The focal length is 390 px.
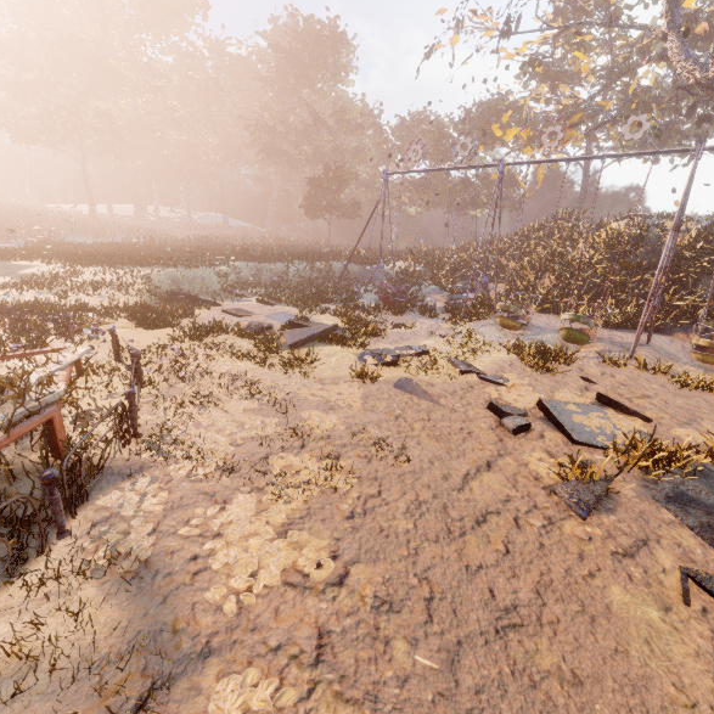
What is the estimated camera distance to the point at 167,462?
16.7 ft

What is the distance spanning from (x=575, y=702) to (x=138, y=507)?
444 cm

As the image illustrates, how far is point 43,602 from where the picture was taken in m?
3.20

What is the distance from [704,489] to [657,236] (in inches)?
662

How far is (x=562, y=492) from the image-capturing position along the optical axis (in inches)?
211

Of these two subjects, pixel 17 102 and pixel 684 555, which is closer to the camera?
pixel 684 555

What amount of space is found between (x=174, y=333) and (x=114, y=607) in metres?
8.94

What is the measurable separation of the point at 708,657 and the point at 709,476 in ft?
11.2

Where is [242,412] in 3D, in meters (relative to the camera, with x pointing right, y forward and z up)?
(-1.96, 6.63, -0.96)

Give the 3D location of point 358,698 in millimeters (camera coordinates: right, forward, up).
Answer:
(8, 2656, -2373)

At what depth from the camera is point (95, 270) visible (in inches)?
688

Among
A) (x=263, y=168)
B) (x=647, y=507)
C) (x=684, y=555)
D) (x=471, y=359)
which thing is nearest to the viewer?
(x=684, y=555)

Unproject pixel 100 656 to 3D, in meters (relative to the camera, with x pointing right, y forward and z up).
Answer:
(-1.90, 2.83, -2.21)

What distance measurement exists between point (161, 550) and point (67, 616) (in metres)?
0.82

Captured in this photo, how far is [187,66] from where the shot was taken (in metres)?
67.7

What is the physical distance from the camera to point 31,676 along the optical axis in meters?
2.67

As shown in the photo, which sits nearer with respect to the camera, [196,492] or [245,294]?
[196,492]

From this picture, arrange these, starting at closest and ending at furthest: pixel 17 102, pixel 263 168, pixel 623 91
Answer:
pixel 623 91
pixel 17 102
pixel 263 168

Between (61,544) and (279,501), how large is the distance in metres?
2.13

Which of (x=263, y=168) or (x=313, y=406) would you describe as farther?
(x=263, y=168)

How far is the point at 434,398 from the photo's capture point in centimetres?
849

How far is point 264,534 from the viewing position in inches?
157

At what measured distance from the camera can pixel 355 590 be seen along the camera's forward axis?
346cm
